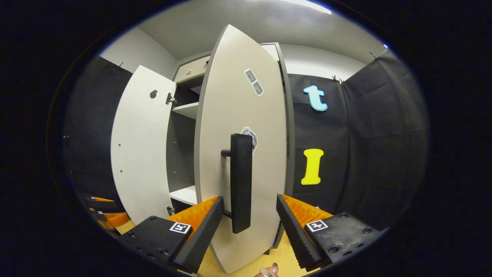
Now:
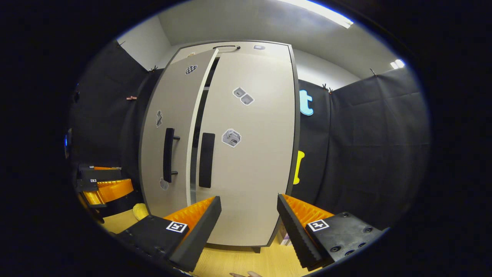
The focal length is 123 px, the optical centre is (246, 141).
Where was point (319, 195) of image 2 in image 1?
[343, 194]
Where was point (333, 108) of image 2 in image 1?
[348, 99]
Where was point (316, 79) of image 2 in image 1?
[326, 72]
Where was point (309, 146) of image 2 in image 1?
[328, 142]
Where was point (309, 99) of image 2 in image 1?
[321, 94]
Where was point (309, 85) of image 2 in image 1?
[319, 80]
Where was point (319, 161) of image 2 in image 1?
[340, 157]
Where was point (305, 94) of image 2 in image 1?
[316, 90]
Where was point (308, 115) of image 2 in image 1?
[321, 110]
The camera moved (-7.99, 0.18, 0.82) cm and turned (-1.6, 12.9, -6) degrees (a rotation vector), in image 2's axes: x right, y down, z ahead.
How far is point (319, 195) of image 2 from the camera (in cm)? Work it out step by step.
In image 1: (343, 194)
Lens distortion: too large to triangulate
Depth by eye ≈ 88.5 cm
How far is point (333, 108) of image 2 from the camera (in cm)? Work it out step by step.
In image 1: (348, 99)
Lens distortion: too large to triangulate
Depth by eye ≈ 92.9 cm
